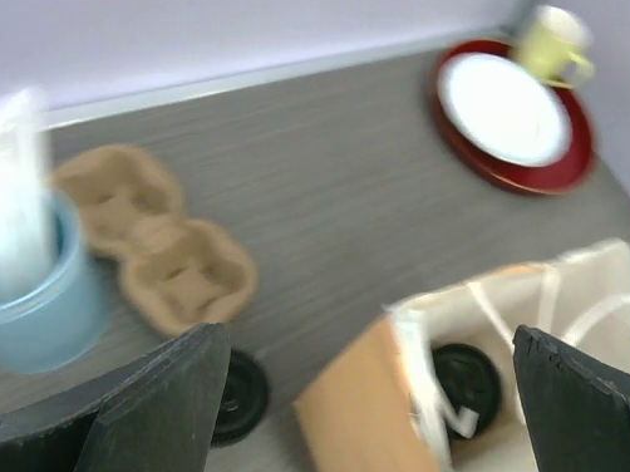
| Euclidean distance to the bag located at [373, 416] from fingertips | 18 cm. |
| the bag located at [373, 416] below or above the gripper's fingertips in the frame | Below. |
